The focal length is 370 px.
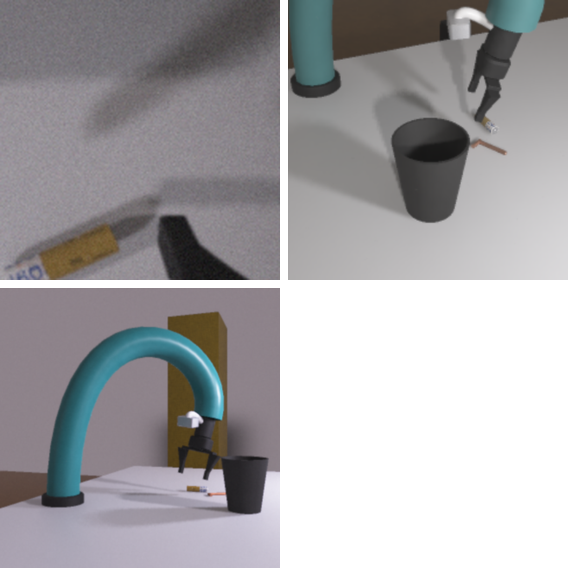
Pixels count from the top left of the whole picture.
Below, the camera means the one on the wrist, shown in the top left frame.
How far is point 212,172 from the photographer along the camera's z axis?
175 mm

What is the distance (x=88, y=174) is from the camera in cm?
15.9

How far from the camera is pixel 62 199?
6.16 inches

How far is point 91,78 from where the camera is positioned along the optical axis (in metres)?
0.160

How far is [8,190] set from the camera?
0.150 m
